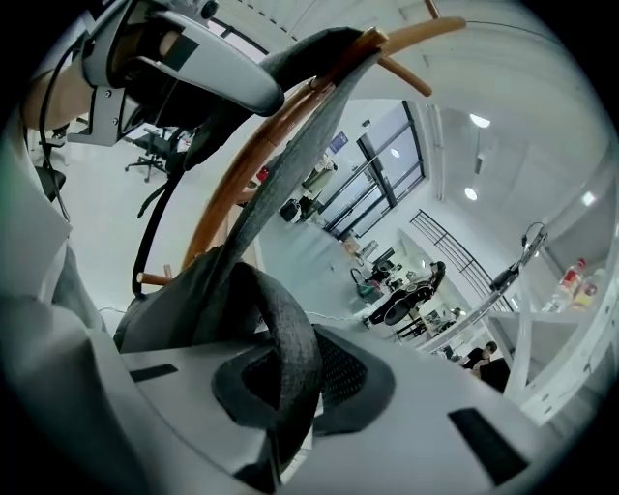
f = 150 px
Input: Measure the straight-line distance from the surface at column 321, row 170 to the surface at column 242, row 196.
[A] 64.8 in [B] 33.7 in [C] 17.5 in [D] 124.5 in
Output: [D] 124.5 in
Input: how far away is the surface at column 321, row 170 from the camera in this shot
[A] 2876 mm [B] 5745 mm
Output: [A] 2876 mm
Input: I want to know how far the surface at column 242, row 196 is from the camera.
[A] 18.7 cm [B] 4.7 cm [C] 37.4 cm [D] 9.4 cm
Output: [A] 18.7 cm
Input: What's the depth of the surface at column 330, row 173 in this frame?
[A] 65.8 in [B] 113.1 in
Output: [B] 113.1 in
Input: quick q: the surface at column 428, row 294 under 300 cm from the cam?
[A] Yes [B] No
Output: [A] Yes
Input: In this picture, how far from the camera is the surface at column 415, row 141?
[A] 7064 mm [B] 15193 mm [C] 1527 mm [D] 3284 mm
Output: [D] 3284 mm
